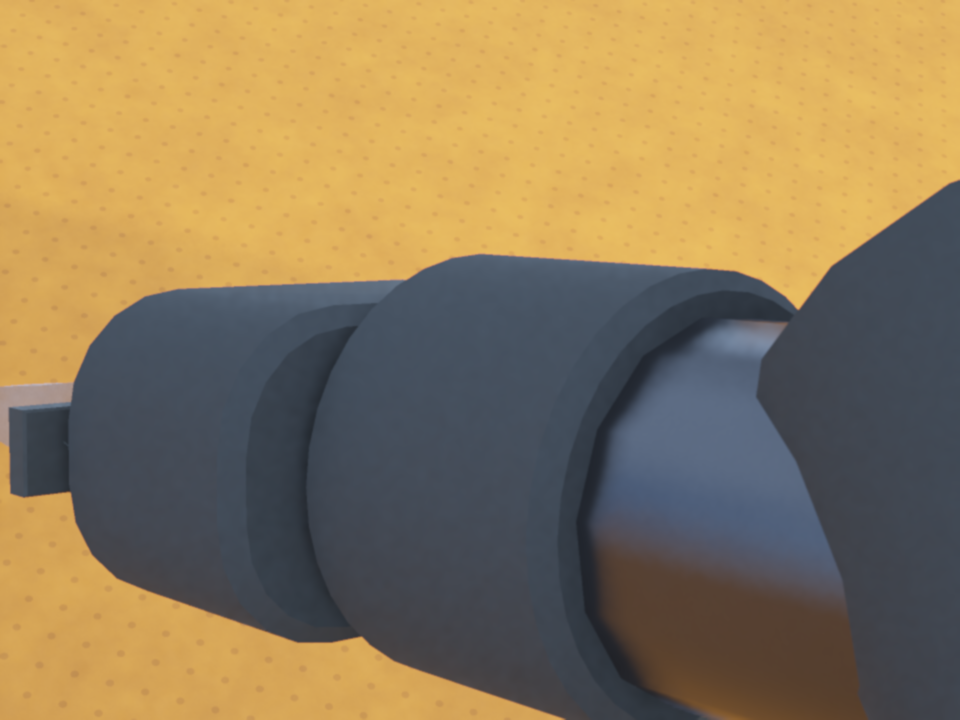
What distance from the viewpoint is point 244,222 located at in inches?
69.47

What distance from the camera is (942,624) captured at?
0.647ft

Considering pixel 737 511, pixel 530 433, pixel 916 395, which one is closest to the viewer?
pixel 916 395

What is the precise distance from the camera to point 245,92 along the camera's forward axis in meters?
1.894

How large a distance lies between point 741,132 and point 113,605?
911 mm

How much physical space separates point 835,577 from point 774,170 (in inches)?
70.32

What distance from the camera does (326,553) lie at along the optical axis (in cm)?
28.6

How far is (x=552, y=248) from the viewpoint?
1.820 meters

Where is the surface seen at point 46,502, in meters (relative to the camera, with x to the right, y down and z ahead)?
(-0.354, 0.116, 1.502)

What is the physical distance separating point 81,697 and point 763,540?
1.230 meters

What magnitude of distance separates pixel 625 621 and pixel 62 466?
119mm

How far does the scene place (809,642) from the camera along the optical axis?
223 mm

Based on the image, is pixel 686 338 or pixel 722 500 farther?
pixel 686 338

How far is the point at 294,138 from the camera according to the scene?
1.860 metres

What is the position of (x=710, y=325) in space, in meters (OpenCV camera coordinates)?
(0.033, -0.005, 0.260)

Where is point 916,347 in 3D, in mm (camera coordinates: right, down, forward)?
(49, -1, 209)

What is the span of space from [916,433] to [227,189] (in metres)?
1.624

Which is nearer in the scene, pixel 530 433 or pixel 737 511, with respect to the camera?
pixel 737 511

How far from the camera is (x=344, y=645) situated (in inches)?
57.54

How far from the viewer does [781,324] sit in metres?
0.254

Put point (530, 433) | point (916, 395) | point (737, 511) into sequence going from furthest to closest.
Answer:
point (530, 433) > point (737, 511) > point (916, 395)

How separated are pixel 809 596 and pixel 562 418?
4.5 cm

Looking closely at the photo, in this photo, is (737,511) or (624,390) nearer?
(737,511)
